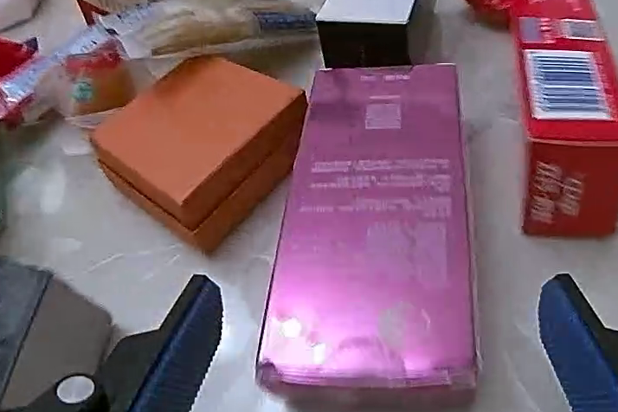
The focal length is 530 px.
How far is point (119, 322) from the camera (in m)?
0.163
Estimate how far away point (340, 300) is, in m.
0.134
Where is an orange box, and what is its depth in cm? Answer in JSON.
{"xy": [198, 151], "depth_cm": 18.1}
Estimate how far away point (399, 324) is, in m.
0.128
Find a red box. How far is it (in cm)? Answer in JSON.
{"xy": [573, 112], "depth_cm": 15.0}
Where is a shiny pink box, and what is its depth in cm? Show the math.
Position in the image: (376, 242)
Endpoints: (276, 242), (472, 234)
Apparent size = √((472 - 276)² + (242 - 234)²) = 196 px
Actual size ≈ 5.6 cm
Distance from the camera = focal length × actual size / apparent size = 530 × 5.6 / 196 = 15.1 cm
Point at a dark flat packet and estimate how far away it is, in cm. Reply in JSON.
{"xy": [16, 329], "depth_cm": 11.7}
